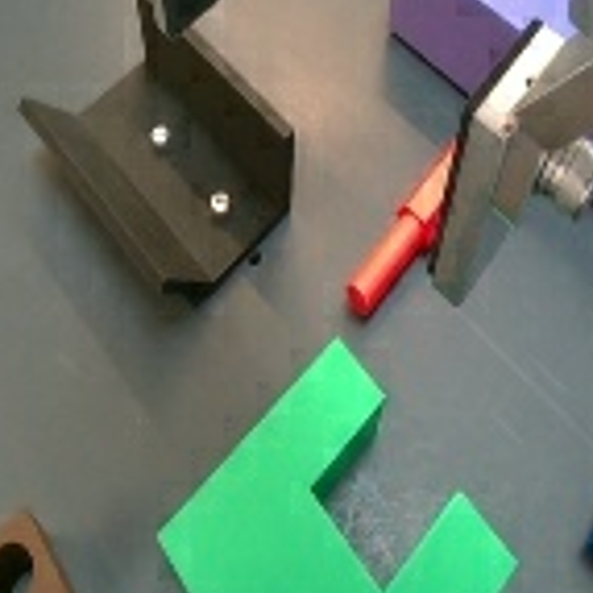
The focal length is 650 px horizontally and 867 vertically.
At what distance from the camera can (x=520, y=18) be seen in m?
0.34

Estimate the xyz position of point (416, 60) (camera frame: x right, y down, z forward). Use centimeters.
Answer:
(7.5, -11.1, 40.1)

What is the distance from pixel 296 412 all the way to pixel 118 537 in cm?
8.8

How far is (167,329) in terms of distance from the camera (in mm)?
323

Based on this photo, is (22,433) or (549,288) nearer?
(22,433)

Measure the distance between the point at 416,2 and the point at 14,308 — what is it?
26.0 centimetres

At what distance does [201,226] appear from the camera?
0.34 meters

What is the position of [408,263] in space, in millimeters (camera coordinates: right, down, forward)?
(57, -13, 331)

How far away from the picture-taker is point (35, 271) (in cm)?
33.4

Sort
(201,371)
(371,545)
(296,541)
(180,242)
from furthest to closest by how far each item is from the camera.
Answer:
(180,242)
(201,371)
(371,545)
(296,541)

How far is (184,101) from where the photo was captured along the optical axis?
370 mm

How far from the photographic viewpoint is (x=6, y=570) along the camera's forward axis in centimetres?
26.2

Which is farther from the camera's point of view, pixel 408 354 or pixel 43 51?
pixel 43 51

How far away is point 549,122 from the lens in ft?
0.34

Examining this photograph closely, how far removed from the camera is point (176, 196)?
1.138 feet

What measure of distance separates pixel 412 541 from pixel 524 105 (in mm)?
209

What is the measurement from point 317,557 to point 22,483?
137mm

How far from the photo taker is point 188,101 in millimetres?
366

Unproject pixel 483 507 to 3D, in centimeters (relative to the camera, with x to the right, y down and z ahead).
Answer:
(8.3, 7.0, 29.3)

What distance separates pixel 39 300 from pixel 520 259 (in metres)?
0.25

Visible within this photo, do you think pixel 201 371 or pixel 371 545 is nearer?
pixel 371 545

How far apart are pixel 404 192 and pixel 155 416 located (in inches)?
6.38

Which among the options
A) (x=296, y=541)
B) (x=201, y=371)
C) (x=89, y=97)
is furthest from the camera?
(x=89, y=97)
